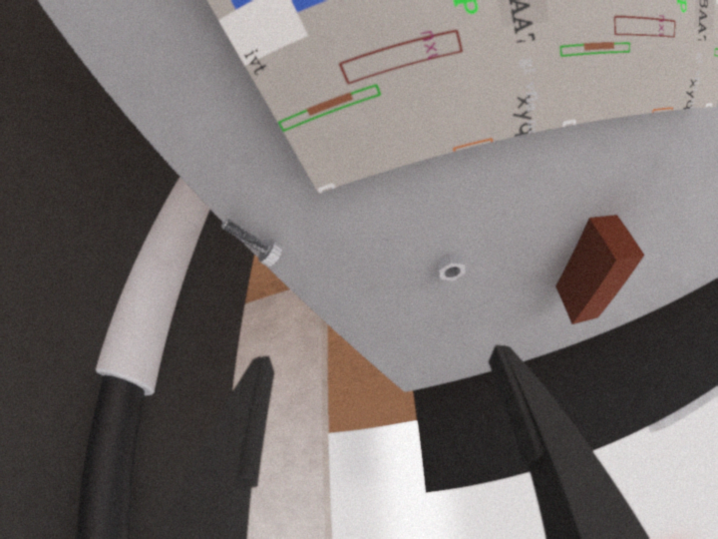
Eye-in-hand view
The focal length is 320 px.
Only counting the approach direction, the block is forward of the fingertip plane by 6.5 centimeters.
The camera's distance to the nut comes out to 18.4 centimeters.
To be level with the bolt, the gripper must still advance 7.8 centimeters.
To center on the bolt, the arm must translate left.
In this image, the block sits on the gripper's right.
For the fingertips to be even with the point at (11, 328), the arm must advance 7.2 centimeters.
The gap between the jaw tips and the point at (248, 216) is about 10.4 centimeters.
